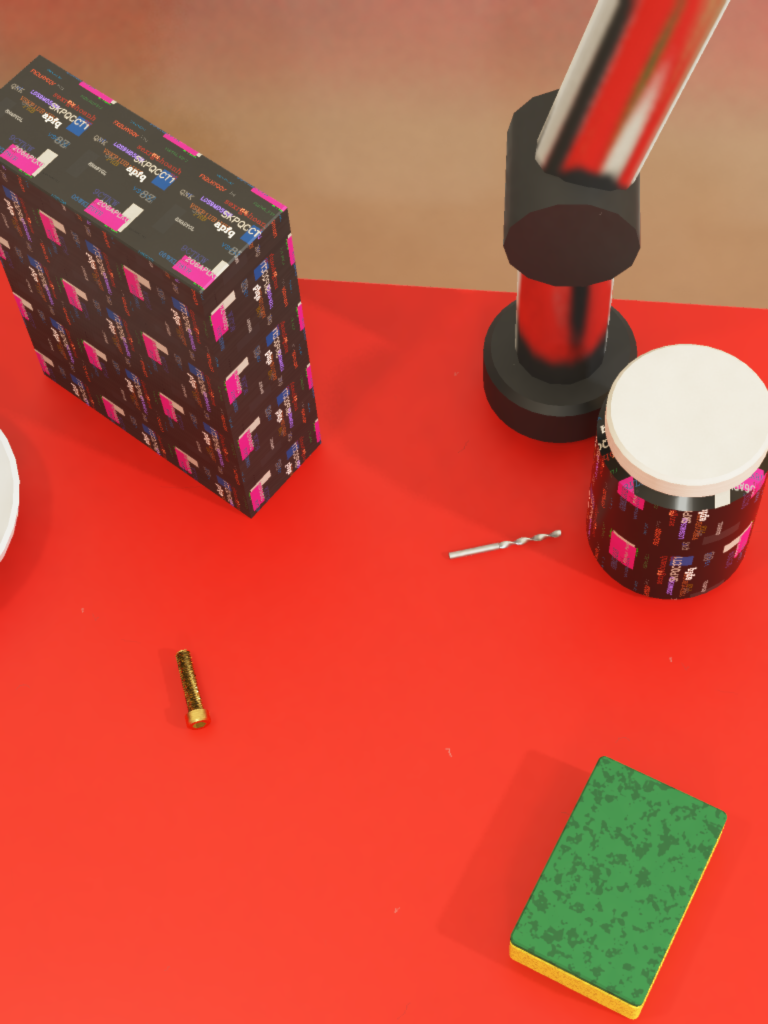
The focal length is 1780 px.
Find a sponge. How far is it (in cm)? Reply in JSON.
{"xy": [617, 886], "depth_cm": 81.2}
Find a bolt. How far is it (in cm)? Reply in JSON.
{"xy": [191, 692], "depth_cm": 89.1}
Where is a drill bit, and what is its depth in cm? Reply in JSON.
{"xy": [501, 545], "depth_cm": 93.1}
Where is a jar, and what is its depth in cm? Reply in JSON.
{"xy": [678, 471], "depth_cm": 81.3}
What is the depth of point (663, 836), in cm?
82.2
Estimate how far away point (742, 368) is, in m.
0.84
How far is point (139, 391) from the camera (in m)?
0.91
